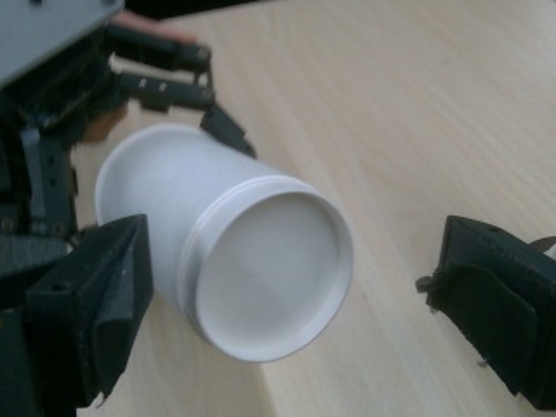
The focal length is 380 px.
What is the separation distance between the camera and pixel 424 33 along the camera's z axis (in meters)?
0.442

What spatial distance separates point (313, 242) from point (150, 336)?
0.509ft

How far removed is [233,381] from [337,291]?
4.76 inches

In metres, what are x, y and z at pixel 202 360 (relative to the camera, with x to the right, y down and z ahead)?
(-0.046, 0.093, 0.228)

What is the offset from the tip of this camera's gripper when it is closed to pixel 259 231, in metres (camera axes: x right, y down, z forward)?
(-0.009, 0.001, 0.009)

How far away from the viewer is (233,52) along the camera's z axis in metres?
0.412

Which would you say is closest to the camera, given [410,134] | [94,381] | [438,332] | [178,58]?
[94,381]

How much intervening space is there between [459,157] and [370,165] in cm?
7.8

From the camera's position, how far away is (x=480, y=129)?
35.3 centimetres

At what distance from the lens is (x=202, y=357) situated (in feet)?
0.754

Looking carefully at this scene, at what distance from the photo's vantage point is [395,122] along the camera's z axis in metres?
0.356

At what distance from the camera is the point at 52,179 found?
0.174 meters

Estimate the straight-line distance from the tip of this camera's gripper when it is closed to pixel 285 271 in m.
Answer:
0.024

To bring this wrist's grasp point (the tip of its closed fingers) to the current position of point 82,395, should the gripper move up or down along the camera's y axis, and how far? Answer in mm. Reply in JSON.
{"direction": "down", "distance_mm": 26}

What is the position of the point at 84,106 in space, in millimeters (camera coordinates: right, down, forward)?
(-95, -50, 179)

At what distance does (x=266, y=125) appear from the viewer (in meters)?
0.349

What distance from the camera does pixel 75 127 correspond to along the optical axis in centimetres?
17.9

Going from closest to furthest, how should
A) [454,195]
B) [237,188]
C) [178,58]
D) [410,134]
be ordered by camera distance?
1. [237,188]
2. [178,58]
3. [454,195]
4. [410,134]

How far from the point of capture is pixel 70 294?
59 millimetres

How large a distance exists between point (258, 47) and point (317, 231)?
345 mm

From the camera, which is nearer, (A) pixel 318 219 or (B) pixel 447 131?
(A) pixel 318 219

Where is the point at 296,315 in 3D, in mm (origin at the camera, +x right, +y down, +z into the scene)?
(6, 38, 135)

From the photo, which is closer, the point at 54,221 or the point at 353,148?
the point at 54,221

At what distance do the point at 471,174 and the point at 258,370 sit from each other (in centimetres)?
23.3

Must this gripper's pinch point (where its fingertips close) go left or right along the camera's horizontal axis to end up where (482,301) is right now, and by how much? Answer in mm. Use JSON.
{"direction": "right", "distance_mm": 40}

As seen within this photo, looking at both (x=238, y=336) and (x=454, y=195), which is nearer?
(x=238, y=336)

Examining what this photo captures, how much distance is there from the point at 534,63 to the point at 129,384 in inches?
19.08
